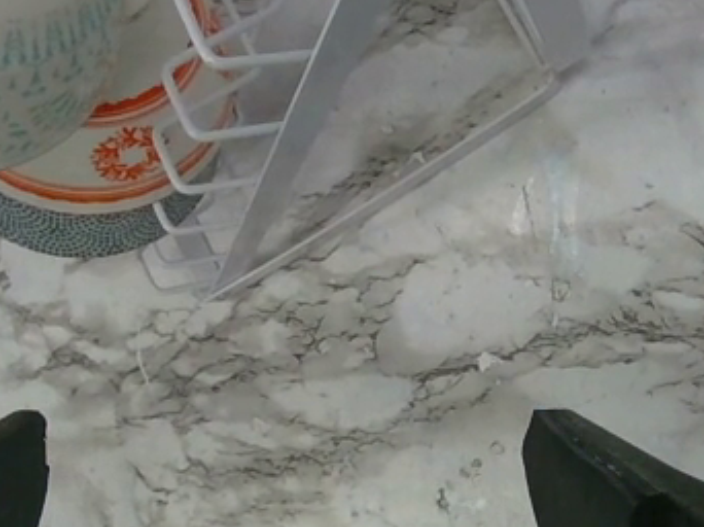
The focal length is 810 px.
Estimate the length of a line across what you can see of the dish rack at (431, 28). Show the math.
Real size ~ 12.1 cm
Opposite edges: (169, 59), (580, 12)
Size in pixels = sqrt((580 - 169)**2 + (59 - 12)**2) = 414 px
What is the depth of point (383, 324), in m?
0.36
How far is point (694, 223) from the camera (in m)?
0.29
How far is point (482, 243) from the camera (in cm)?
33.6
